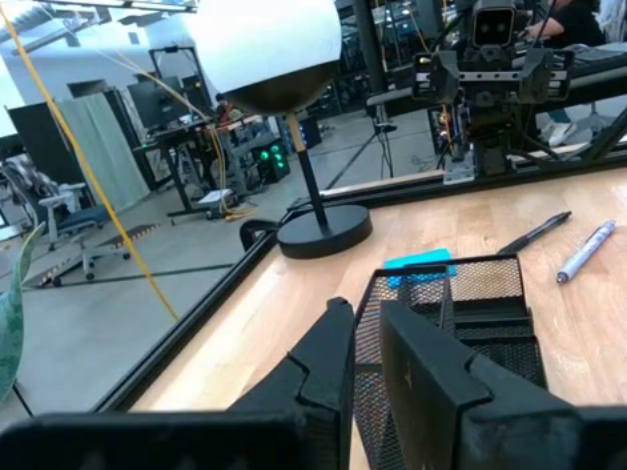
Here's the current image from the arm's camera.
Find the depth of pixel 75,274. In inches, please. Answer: 162.4in
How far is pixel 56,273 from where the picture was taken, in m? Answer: 4.019m
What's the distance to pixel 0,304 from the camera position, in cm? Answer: 21.4cm
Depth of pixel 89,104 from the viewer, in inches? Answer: 211.1in
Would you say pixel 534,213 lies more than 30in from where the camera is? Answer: no
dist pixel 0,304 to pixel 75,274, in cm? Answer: 445.9cm
